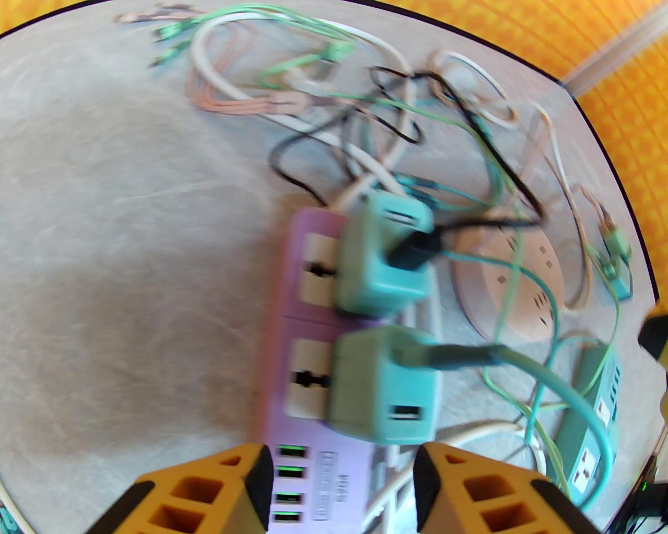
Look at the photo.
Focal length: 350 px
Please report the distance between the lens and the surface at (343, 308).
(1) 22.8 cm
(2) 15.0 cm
2

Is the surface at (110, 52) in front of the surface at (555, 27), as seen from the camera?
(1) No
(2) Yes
2

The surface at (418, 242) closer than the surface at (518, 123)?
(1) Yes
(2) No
1

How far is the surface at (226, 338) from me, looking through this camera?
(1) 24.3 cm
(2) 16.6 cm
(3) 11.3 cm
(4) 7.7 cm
2

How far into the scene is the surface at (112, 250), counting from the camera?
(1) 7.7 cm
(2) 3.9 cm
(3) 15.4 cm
3

